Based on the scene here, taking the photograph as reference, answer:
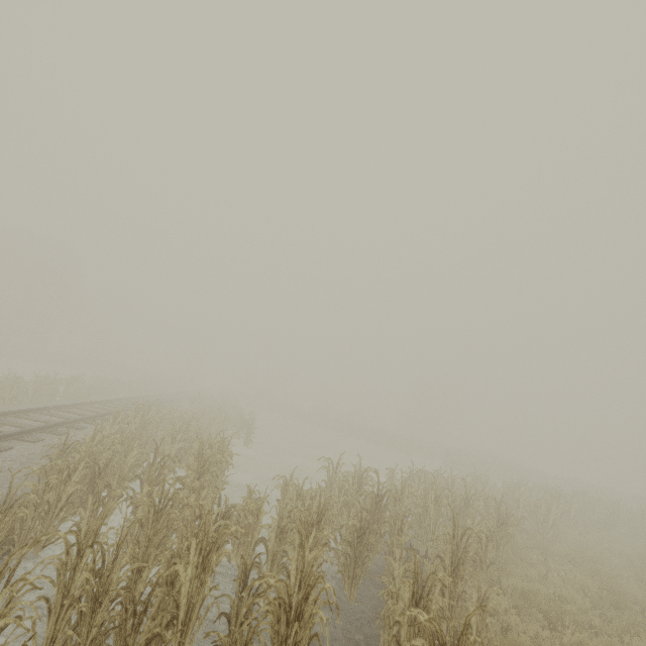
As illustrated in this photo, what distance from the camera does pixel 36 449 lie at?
821 centimetres

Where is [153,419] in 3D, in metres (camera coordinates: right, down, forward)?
(-5.96, 3.40, 11.39)

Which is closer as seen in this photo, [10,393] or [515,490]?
[10,393]

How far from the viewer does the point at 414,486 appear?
12547 millimetres

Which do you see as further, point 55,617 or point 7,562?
point 55,617

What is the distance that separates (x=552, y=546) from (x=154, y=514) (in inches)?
570

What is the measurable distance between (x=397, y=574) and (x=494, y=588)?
1.70 metres

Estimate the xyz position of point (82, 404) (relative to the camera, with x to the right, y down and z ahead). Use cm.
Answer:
(-1095, 370, 1470)

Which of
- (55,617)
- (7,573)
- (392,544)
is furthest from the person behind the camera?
(392,544)

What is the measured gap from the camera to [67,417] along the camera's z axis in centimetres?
1195

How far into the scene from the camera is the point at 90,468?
6918mm

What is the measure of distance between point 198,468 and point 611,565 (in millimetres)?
14213

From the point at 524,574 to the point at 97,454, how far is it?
36.8 ft

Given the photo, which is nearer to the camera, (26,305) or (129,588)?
(129,588)

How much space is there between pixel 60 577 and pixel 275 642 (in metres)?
2.44

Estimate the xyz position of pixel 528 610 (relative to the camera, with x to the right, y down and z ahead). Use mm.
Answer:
(4414, 6171, 6941)

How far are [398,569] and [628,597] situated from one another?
306 inches

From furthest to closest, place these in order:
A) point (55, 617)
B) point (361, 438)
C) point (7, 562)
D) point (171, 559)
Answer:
point (361, 438) > point (171, 559) > point (55, 617) > point (7, 562)

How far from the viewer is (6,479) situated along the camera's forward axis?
649 cm
